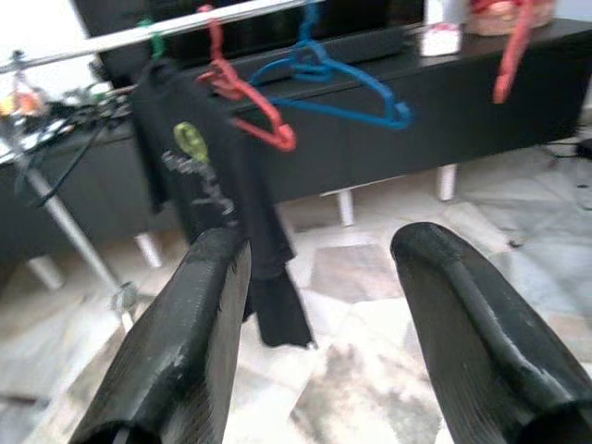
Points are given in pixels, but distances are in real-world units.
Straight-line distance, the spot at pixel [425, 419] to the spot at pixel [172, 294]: 94 centimetres.
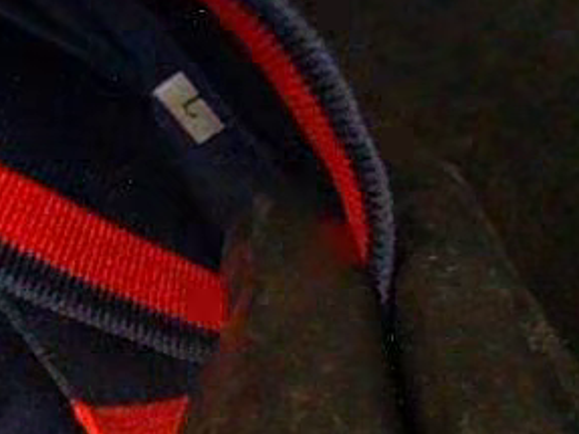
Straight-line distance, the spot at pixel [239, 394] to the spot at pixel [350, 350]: 1 centimetre.
